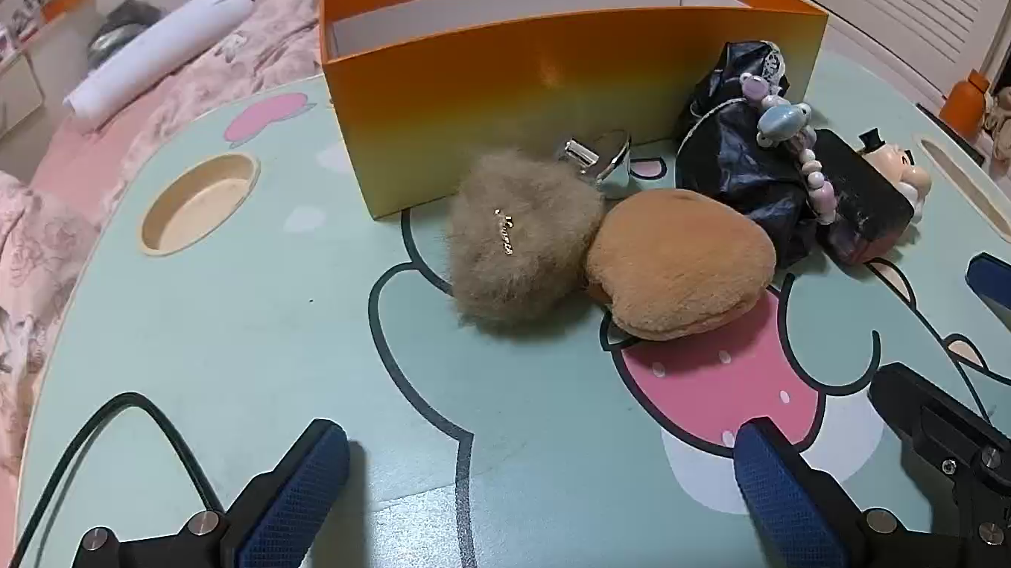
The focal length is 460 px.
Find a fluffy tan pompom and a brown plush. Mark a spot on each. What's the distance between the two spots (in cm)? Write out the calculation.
Fluffy tan pompom: pixel (519, 240), depth ≈ 11.9 cm
Brown plush: pixel (679, 270), depth ≈ 11.1 cm
Difference across the image ≈ 4.1 cm
Depth difference = 11.9 − 11.1 = 0.8 cm
Distance = √(difference across the image² + depth difference²) = √(4.1² + 0.8²) = 4.2 cm
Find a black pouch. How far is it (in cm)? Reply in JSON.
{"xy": [743, 158], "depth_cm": 13.2}
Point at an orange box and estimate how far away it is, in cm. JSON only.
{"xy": [571, 84], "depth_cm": 15.6}
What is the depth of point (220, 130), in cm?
23.1
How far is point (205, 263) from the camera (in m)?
0.156
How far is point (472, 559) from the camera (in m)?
0.095
